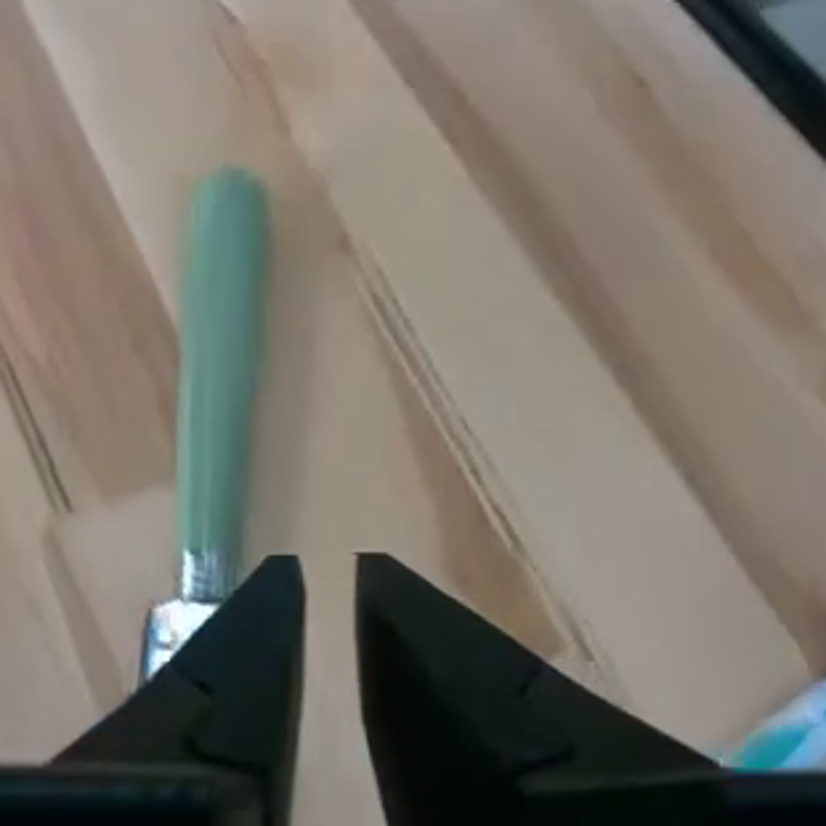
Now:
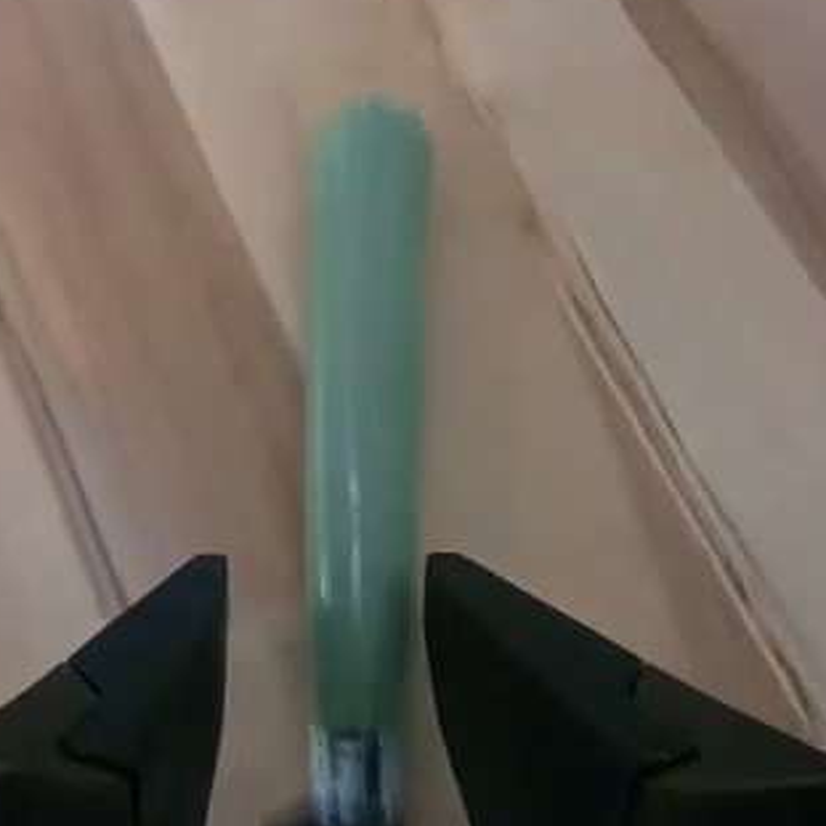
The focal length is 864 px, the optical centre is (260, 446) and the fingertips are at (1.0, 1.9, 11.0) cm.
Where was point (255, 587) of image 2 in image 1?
[149, 477]
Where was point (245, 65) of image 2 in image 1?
[147, 143]
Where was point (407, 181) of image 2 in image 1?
[252, 227]
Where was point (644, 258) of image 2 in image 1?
[423, 268]
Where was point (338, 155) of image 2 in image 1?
[206, 212]
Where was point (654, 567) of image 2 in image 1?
[426, 488]
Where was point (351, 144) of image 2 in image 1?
[215, 204]
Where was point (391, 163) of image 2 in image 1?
[241, 215]
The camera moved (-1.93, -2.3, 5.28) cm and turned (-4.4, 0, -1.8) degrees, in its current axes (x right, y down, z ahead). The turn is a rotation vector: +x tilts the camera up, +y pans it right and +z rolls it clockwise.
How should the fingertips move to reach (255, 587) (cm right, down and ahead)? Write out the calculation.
In image 1: (149, 477)
Lens distortion: small
Without the rotation = (149, 477) rotated by (4.4, 0, 1.8) degrees = (149, 407)
Parallax in y = 407 - 587 = -180 px
Pixels from centre = 407 - 446 = -39 px
Depth = (focal length * move down - pixels from centre * move ahead) / parallax = (864 * (-2.3) - (-39) * 5.28) / (-180) = (-1987.2 - (-205.92)) / (-180) = -1781.28 / (-180) = 9.9 cm
Right of the camera = (x - centre x) * depth / focal length = (255 - 260) * 9.9 / 864 = -0.1 cm
Down from the camera = (y - centre y) * depth / focal length = (587 - 446) * 9.9 / 864 = 1.6 cm
From the fingertips = (right, down, depth) - fingertips = (-0.1, 1.6, 9.9) - (1.0, 1.9, 11.0) = (-1.1, -0.3, -1.1) cm
Is that point where the fingertips would close? yes
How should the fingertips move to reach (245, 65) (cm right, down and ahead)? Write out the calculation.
In image 1: (147, 143)
Lens distortion: small
Without the rotation = (147, 143) rotated by (4.4, 0, 1.8) degrees = (154, 63)
Parallax in x = 154 - 245 = -91 px
Pixels from centre = 154 - 260 = -106 px
Depth = (focal length * move right - pixels from centre * move ahead) / parallax = (864 * (-1.93) - (-106) * 5.28) / (-91) = (-1667.52 - (-559.68)) / (-91) = -1107.84 / (-91) = 12.2 cm
Right of the camera = (x - centre x) * depth / focal length = (245 - 260) * 12.2 / 864 = -0.2 cm
Down from the camera = (y - centre y) * depth / focal length = (65 - 446) * 12.2 / 864 = -5.4 cm
From the fingertips = (right, down, depth) - fingertips = (-0.2, -5.4, 12.2) - (1.0, 1.9, 11.0) = (-1.2, -7.3, 1.2) cm
Is that point where the fingertips would close? no
